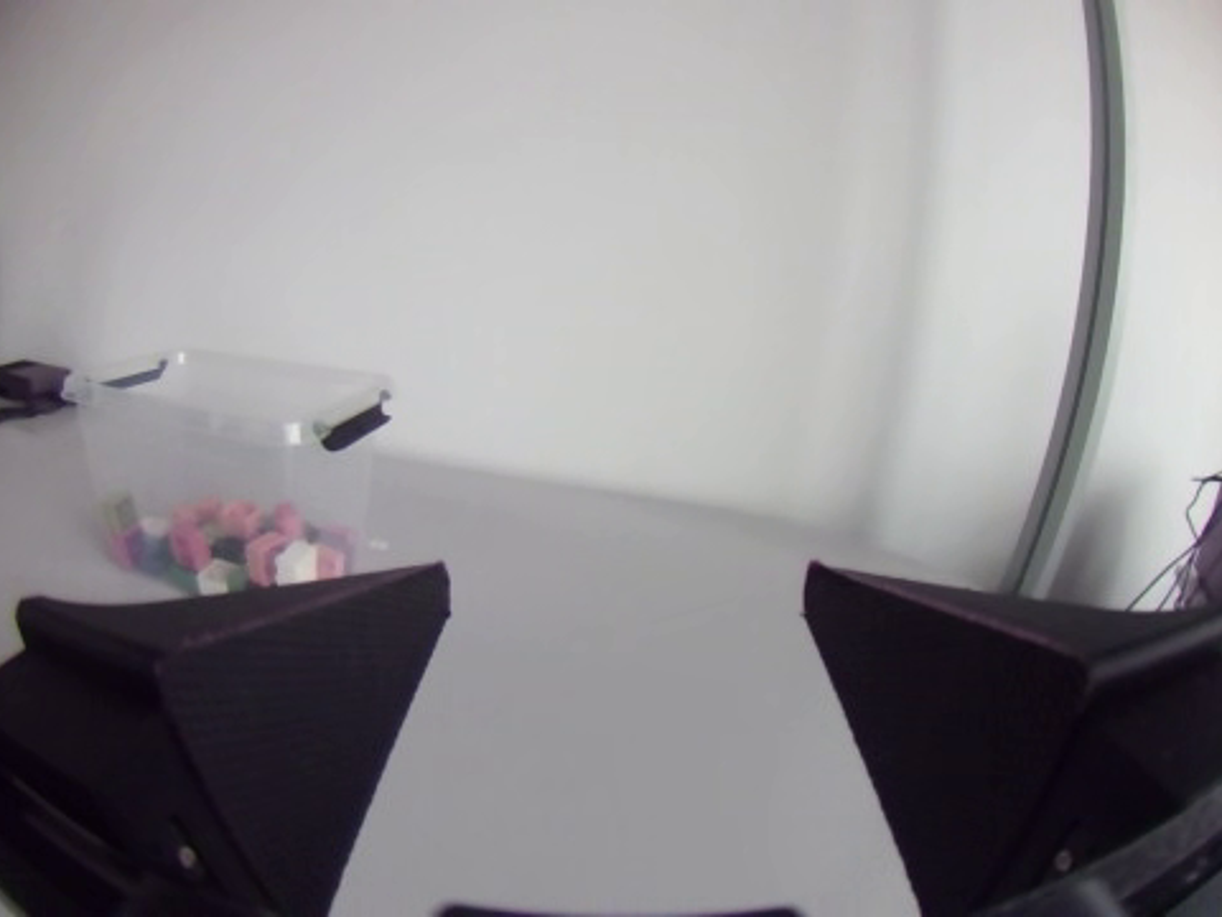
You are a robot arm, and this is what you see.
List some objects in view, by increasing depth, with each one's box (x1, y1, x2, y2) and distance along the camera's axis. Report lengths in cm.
- clear plastic container: [66, 352, 390, 594], 36.6 cm
- pink block: [216, 499, 262, 540], 38.3 cm
- pink block: [244, 532, 290, 586], 38.6 cm
- pink block: [168, 522, 211, 571], 38.9 cm
- white block: [275, 540, 318, 586], 39.7 cm
- white block: [196, 558, 237, 596], 39.8 cm

